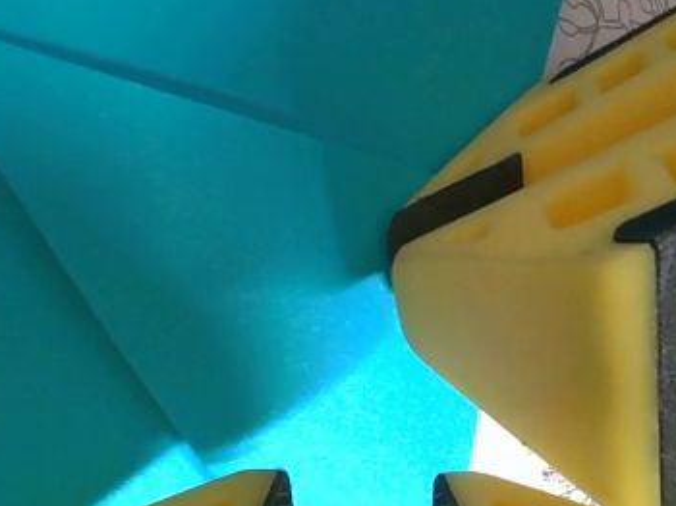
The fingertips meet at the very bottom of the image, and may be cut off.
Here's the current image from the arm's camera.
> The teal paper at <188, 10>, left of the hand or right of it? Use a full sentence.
To grasp the teal paper at <188, 10>, the jaws have to slide left.
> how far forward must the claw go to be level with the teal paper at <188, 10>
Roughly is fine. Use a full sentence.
The axial distance from the jaws to the teal paper at <188, 10> is 3 cm.
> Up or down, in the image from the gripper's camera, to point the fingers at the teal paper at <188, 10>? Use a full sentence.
For the fingers to point right at the teal paper at <188, 10>, the wrist-cam view says move up.
